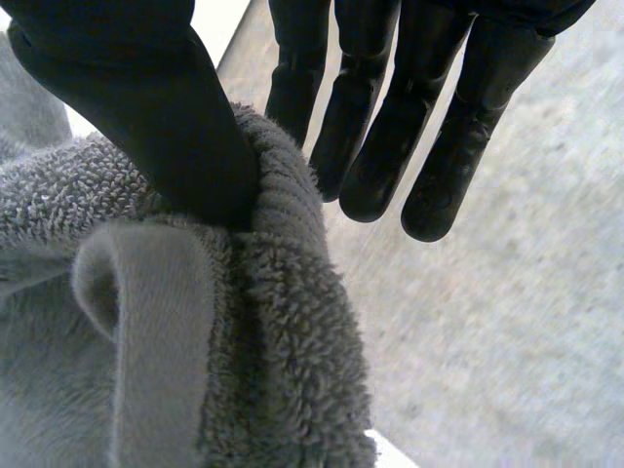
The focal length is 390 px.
Operator: how far away is the point at [607, 332] from the camera in this shot
I need it in centimeters. No need to be exact. Digits only.
Robot: 56
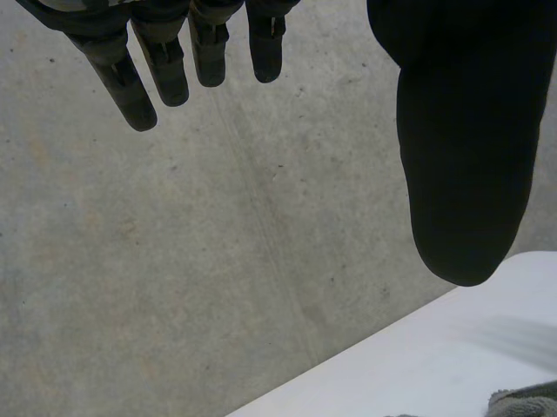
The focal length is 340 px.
Operator: how far away is the point at [278, 249] from the camera in this shot
I need it in centimeters. No need to be exact. Digits only.
Robot: 72
